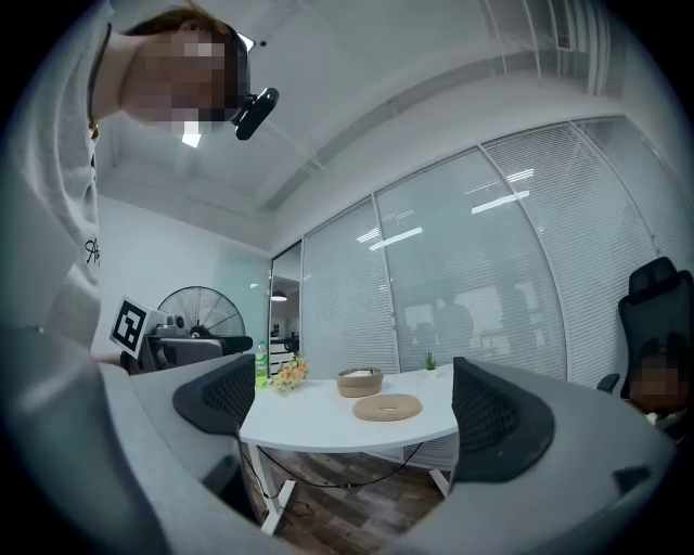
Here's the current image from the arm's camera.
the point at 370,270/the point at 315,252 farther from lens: The point at 315,252
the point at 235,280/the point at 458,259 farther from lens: The point at 235,280
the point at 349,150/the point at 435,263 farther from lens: The point at 349,150
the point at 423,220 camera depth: 116 centimeters
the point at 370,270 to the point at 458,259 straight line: 68 centimeters
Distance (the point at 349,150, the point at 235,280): 241 centimeters
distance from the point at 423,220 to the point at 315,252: 123 centimeters
